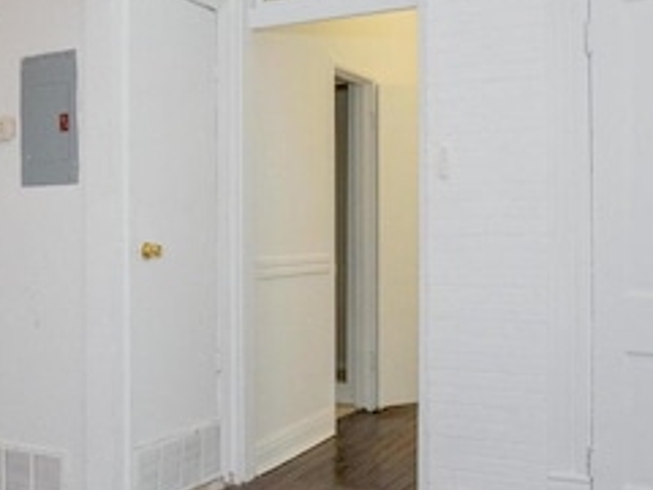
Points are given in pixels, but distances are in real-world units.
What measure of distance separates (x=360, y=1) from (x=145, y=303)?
186 cm

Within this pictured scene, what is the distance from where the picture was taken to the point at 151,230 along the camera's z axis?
12.4ft

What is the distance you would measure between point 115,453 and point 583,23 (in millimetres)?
2742

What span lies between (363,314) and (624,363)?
262cm

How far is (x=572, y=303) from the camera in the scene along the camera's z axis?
368cm

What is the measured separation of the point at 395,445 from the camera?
521 cm

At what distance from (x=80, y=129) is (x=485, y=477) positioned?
240 centimetres

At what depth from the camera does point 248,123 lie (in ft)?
14.4

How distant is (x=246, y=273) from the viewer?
4.36 m

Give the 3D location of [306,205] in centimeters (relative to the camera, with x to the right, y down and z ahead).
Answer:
(-14, -25, 505)

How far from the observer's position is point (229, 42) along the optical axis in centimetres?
429

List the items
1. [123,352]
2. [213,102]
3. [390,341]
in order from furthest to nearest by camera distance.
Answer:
[390,341], [213,102], [123,352]

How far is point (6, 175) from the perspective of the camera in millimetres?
3885

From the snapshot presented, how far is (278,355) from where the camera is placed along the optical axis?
4.79 m

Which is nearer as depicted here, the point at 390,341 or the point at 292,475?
the point at 292,475

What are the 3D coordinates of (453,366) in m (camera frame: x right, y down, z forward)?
(0.56, 0.55, 3.89)

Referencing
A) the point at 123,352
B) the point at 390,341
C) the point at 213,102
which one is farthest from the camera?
the point at 390,341

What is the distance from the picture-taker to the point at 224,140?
4.29 m

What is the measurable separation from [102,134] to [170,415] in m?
1.36

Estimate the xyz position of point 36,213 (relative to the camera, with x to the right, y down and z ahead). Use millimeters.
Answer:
(-1391, -151, 3819)

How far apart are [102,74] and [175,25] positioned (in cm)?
55

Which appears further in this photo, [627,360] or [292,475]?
[292,475]

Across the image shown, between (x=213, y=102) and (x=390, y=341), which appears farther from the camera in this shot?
(x=390, y=341)
